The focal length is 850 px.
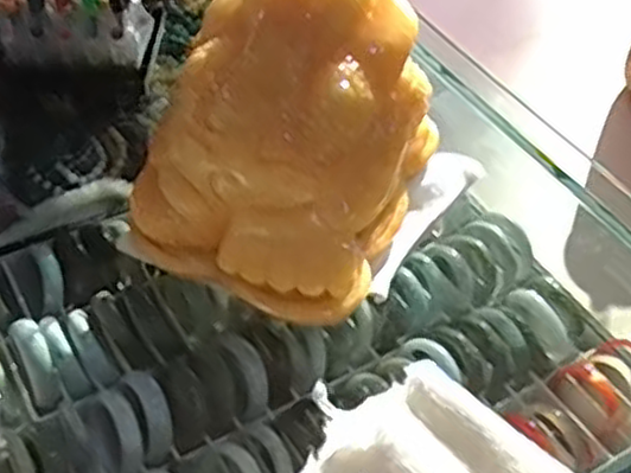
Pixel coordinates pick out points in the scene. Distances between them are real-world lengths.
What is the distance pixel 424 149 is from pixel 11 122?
424mm

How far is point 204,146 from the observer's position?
586mm

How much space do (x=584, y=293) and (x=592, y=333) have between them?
105.3 cm

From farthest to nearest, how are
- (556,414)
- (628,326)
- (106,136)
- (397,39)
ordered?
(628,326), (106,136), (556,414), (397,39)

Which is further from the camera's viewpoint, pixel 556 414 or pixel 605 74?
pixel 605 74

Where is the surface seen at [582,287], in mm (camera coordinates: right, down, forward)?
(562, 107, 1779)

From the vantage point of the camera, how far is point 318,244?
1.932ft

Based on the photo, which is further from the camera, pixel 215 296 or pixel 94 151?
pixel 94 151

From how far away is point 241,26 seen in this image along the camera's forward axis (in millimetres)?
611

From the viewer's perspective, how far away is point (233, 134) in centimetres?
58.4

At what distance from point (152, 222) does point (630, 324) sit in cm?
131.6

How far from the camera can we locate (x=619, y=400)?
2.212ft

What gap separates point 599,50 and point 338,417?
7.444ft

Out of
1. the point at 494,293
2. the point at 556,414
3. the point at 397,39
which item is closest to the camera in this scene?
the point at 397,39

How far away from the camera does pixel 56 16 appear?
29.74 inches

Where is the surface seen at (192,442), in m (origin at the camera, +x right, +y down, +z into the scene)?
(-0.094, 0.158, 0.654)

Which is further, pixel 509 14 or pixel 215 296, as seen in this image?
pixel 509 14

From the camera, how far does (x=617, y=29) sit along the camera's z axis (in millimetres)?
2602

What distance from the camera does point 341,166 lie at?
1.913ft

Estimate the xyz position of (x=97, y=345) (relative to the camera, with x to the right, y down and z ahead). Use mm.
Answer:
(-174, 87, 679)

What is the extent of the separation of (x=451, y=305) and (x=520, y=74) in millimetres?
1918

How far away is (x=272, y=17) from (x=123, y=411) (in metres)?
0.313

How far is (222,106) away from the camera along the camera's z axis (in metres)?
0.592
